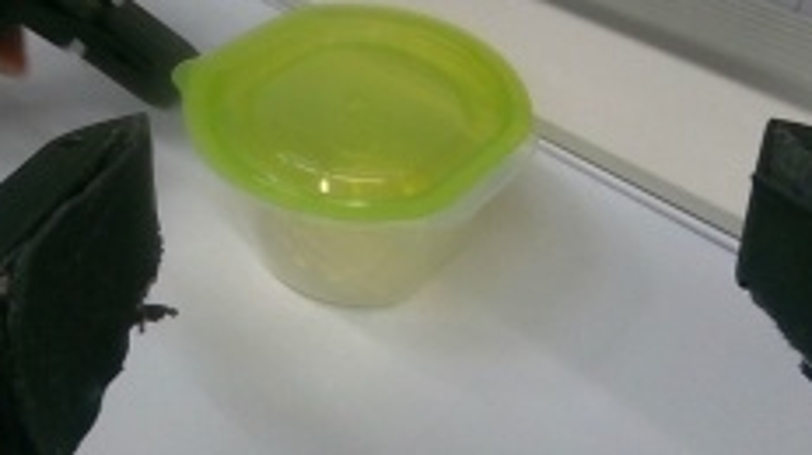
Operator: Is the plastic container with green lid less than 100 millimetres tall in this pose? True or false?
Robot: true
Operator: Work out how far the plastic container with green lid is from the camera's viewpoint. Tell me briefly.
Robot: About 231 millimetres from the camera.
